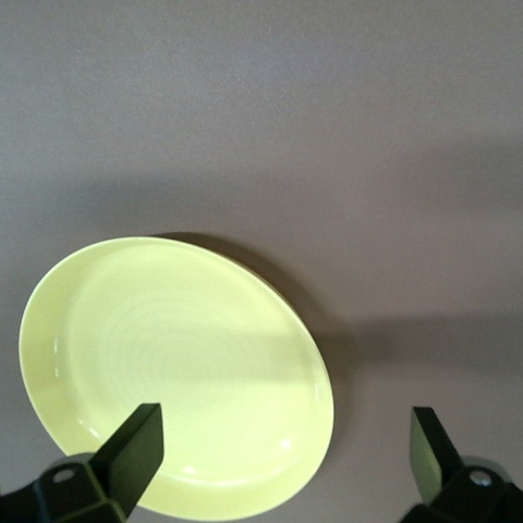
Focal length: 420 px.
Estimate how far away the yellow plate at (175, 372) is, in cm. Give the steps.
True span ≈ 18.5 cm
Edges: (39, 281), (316, 471)
Span in pixels = √((316 − 39)² + (471 − 281)²) = 336 px
Depth = focal length × true span ÷ span in pixels = 420 × 18.5 ÷ 336 = 23.1 cm
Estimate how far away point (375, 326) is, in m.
0.22
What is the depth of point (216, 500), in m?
0.27
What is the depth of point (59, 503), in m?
0.10
